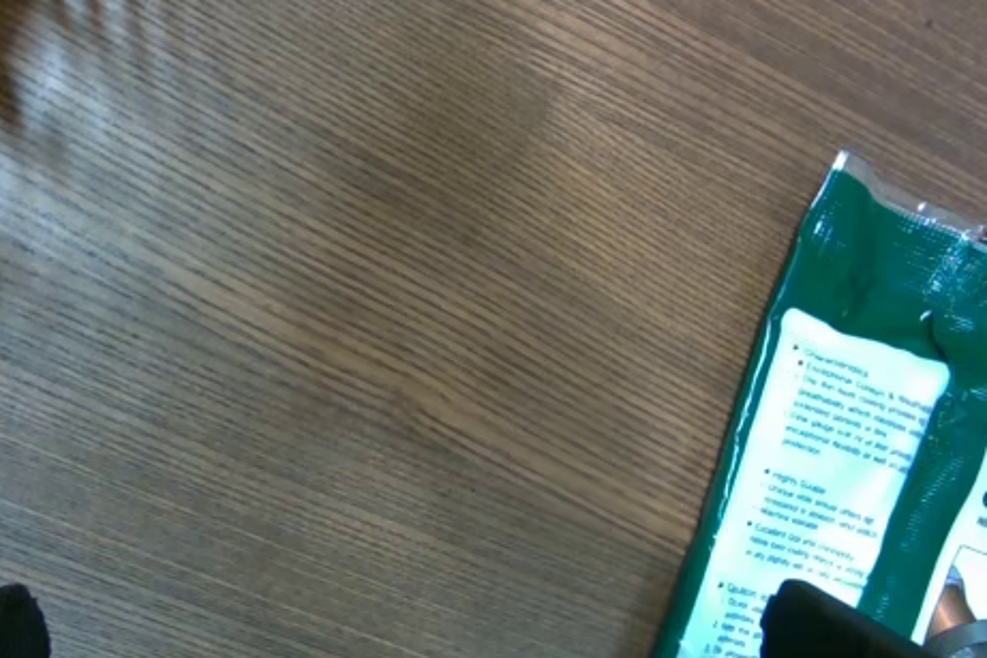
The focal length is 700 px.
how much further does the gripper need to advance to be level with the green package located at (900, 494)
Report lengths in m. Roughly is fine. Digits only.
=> 0.10
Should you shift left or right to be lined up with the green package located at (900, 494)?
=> right
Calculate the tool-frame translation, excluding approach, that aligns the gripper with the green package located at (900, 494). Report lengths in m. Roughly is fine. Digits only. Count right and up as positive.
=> 0.15, -0.05
